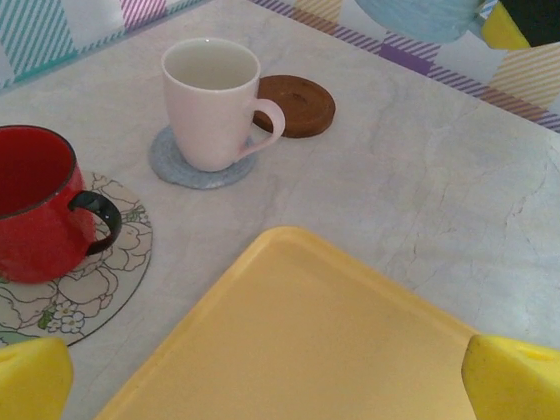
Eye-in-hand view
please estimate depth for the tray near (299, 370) 27.7 cm.
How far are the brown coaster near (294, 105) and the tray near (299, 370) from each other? 30.6 cm.
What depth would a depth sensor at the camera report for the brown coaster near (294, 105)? 47.0 cm.
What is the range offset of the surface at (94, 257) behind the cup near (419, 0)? 6.0 cm.
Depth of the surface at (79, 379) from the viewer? 25.3 cm.
